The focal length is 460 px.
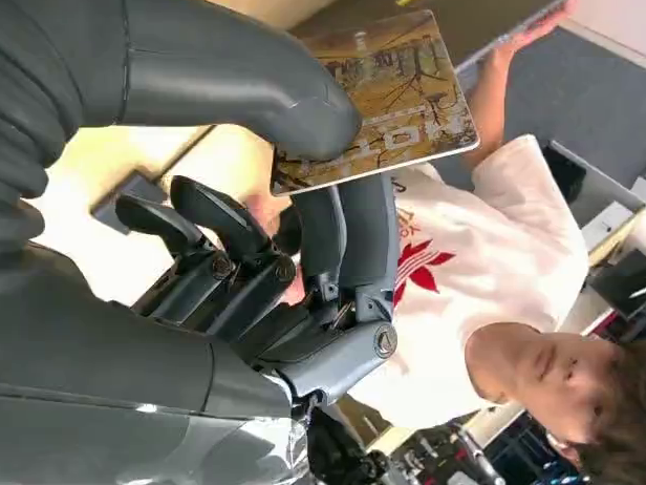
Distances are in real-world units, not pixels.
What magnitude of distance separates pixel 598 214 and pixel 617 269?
348 millimetres

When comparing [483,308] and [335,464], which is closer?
[483,308]

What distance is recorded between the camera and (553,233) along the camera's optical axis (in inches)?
27.02

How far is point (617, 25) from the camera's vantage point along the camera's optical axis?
24.00 inches

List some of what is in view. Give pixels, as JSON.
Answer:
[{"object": "card", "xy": [383, 96]}]

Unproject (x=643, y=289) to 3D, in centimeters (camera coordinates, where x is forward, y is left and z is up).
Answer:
(238.8, -178.7, -26.1)

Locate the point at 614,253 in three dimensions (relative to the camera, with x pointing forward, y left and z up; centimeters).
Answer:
(244.5, -165.1, -6.2)

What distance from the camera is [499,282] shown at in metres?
0.664

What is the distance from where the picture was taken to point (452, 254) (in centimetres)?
68.5

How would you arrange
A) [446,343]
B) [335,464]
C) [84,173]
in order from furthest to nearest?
[335,464] > [446,343] > [84,173]

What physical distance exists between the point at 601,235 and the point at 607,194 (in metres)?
0.334

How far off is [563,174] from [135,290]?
2814 millimetres

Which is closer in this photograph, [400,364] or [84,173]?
[84,173]

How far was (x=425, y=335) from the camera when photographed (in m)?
0.669

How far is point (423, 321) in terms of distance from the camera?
2.196 ft

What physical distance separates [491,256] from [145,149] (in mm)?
494

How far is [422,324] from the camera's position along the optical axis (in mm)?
669

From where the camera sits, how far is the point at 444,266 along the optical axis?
0.683 meters
